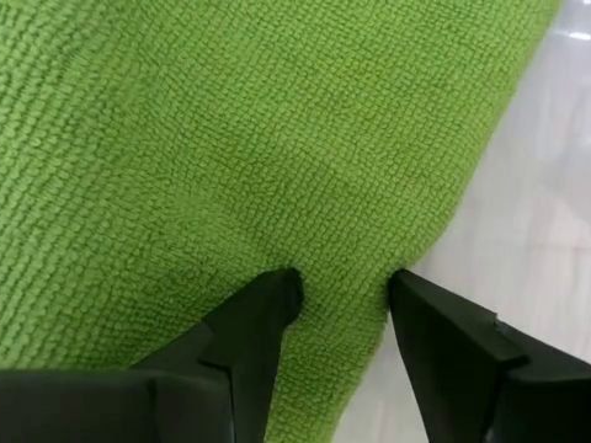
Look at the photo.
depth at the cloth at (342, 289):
113 millimeters
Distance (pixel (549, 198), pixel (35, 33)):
134 millimeters
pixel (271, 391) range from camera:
91 millimeters
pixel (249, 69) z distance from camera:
114 millimeters
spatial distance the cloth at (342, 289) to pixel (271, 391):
35 millimeters
